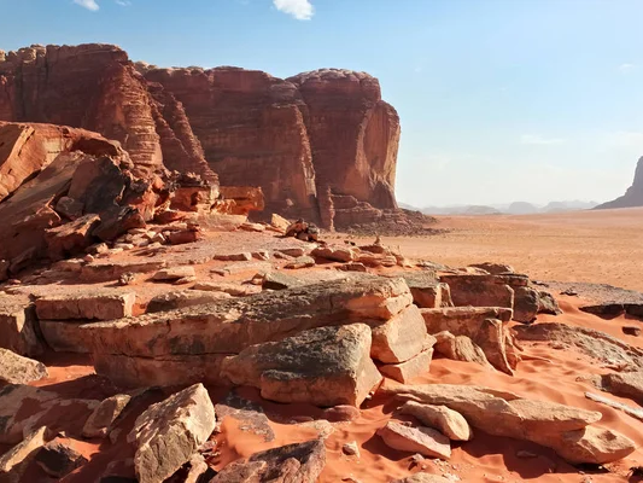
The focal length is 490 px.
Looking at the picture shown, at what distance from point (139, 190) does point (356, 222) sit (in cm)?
3203

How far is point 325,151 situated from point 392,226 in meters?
9.24

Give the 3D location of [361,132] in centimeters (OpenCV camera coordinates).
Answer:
(365, -1003, 4460)

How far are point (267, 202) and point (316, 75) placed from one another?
47.2 ft

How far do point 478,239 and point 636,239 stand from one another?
12.2 meters

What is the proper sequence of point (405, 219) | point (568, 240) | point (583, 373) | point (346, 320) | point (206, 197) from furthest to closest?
point (405, 219) → point (568, 240) → point (206, 197) → point (583, 373) → point (346, 320)

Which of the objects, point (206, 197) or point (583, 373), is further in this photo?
point (206, 197)

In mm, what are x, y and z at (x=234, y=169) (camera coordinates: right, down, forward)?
(-7161, -5917, 39990)

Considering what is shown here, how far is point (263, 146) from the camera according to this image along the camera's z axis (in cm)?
4093

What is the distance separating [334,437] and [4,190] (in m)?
12.4

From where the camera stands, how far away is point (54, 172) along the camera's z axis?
12.6 metres

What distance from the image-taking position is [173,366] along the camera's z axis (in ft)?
14.2

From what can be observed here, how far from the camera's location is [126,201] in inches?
450

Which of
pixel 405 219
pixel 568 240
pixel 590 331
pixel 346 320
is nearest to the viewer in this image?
pixel 346 320

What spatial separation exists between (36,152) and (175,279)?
834 centimetres

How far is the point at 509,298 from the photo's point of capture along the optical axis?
772 cm

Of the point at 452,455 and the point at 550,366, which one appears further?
the point at 550,366

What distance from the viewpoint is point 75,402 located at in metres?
4.20

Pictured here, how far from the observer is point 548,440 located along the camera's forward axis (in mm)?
3360

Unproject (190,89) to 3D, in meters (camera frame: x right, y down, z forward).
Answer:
(-10.76, -12.39, 39.70)

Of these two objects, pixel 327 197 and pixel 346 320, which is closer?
pixel 346 320

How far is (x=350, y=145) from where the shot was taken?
44378 millimetres

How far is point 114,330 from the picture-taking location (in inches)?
181
